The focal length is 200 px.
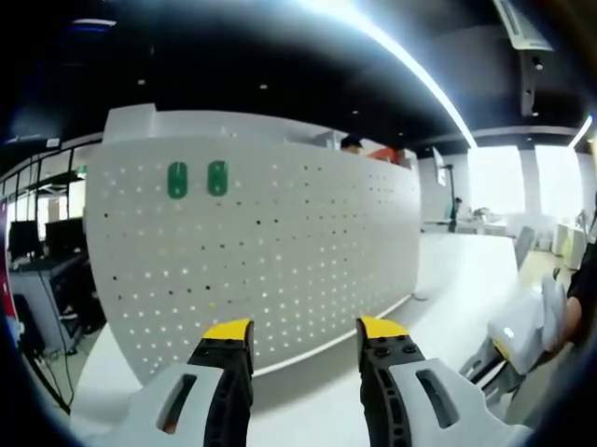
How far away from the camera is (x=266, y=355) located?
272 millimetres

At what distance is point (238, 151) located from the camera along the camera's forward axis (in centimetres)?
23.5

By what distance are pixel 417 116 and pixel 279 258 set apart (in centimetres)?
405.6

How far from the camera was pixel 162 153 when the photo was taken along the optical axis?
18.3 cm

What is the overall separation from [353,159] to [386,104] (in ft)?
10.61

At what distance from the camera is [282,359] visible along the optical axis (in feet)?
0.95

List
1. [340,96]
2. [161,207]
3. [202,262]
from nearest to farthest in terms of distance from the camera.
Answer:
[161,207] → [202,262] → [340,96]

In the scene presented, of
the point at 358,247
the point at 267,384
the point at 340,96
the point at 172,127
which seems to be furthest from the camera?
the point at 340,96

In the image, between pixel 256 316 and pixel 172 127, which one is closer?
pixel 256 316

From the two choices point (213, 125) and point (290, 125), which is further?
point (290, 125)

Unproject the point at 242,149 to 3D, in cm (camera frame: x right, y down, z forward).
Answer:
(-7.9, -10.2, 23.8)

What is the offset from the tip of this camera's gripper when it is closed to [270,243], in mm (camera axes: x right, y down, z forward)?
(-40, -28, 144)

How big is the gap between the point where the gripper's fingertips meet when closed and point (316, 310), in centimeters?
21.7

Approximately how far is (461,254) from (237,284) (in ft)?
3.67

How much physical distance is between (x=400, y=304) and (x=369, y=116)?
3.43m

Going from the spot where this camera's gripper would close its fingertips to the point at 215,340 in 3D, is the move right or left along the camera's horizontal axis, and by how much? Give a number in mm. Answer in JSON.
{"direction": "left", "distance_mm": 37}

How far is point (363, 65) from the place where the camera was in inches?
70.25

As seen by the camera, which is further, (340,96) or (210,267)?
(340,96)

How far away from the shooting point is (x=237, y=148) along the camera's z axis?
0.768 ft

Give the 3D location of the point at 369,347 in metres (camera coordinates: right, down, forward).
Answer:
(0.030, 0.054, 0.074)

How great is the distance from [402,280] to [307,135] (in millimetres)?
3035

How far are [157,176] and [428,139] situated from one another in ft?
17.06

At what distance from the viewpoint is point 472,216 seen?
248.2 centimetres

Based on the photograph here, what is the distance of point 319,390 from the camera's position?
22.8cm

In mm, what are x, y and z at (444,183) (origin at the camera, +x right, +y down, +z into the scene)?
(1590, -486, 1761)

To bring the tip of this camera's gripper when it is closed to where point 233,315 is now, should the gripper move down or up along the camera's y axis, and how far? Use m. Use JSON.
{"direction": "down", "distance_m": 0.071}

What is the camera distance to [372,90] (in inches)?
90.23
